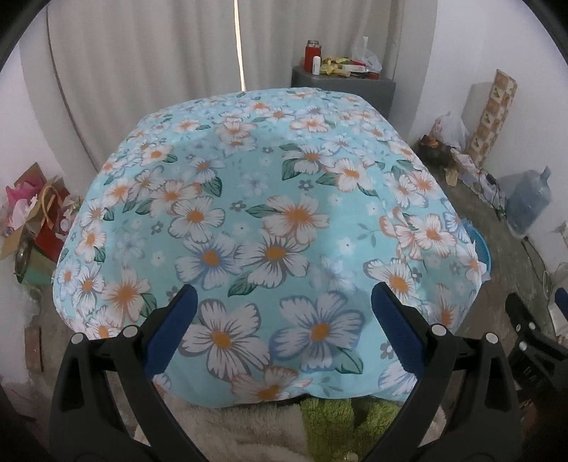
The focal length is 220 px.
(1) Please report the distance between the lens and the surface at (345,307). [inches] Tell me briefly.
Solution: I'd say 6.5 inches.
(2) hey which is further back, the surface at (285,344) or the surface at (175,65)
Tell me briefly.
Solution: The more distant is the surface at (175,65).
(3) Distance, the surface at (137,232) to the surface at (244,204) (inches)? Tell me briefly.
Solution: It comes to 5.4 inches.
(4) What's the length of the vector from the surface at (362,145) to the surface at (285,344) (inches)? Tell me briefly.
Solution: Looks like 12.5 inches.
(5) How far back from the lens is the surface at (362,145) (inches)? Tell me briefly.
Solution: Somewhere near 13.0 inches.
